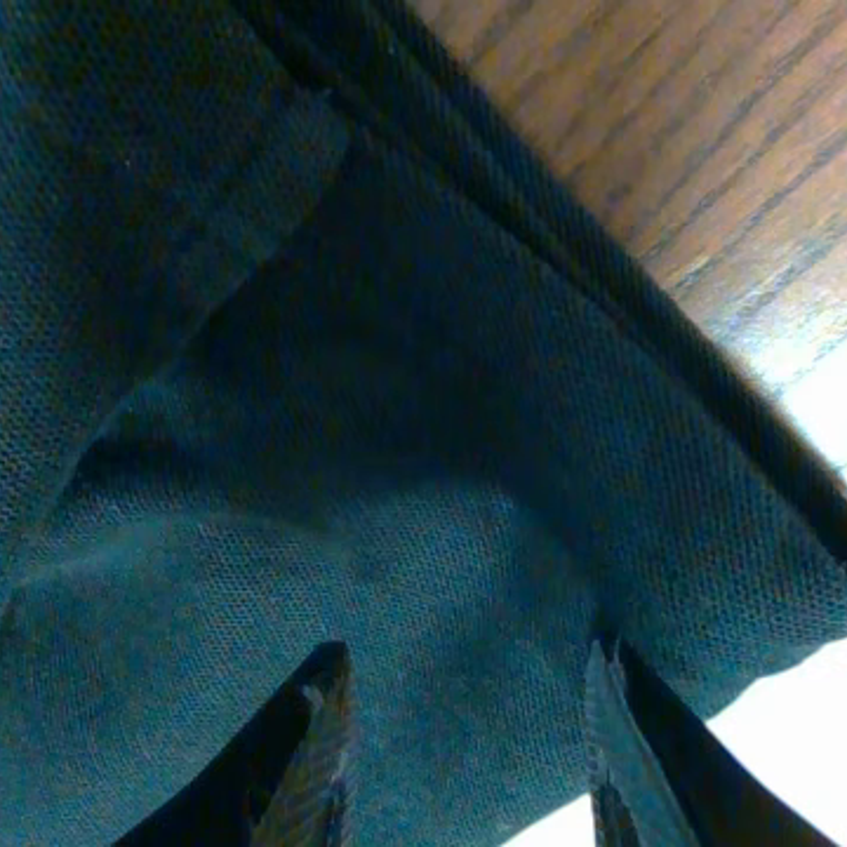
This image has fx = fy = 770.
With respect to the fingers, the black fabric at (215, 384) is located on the left.
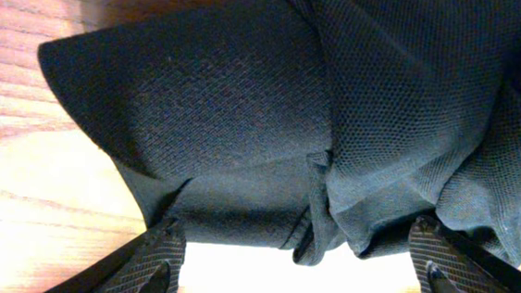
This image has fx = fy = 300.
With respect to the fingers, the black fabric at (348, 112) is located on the right.
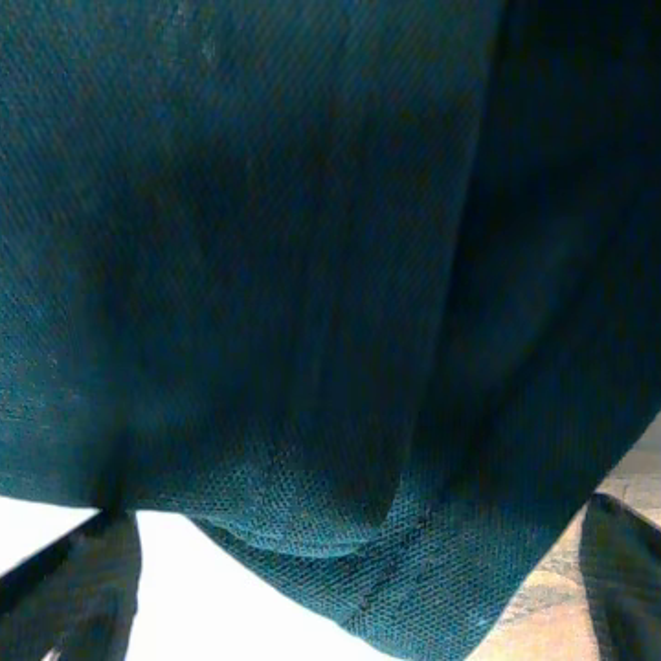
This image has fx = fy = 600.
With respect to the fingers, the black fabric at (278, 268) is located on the left.
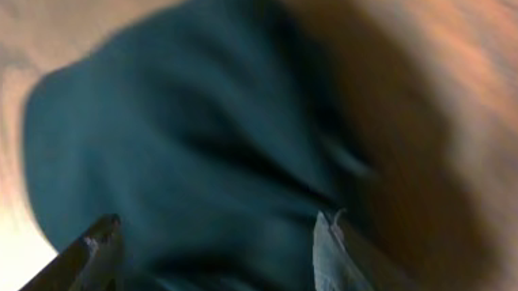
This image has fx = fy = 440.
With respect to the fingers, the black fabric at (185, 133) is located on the left.
